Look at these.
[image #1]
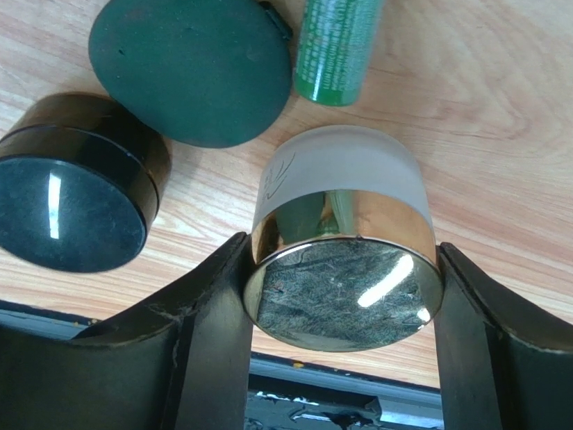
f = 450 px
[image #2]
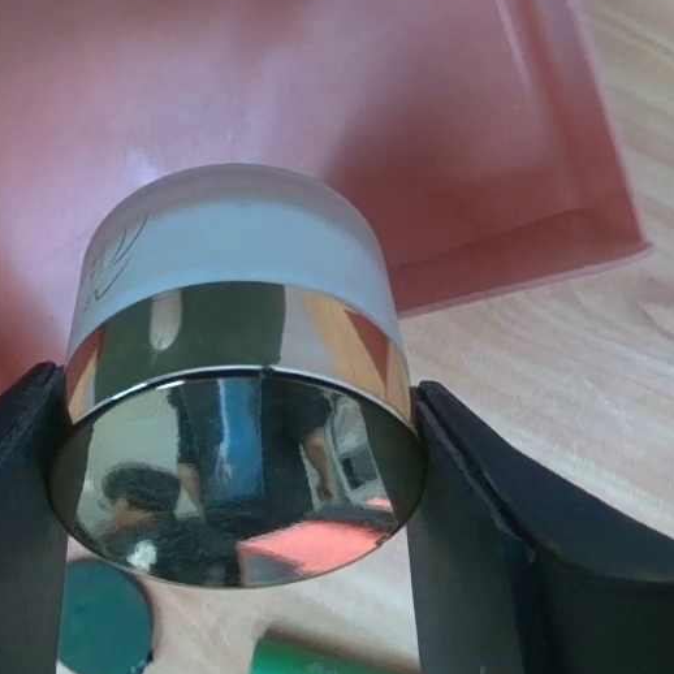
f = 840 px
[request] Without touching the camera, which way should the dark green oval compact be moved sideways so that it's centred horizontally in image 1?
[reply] right
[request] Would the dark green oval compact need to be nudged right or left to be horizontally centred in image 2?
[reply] right
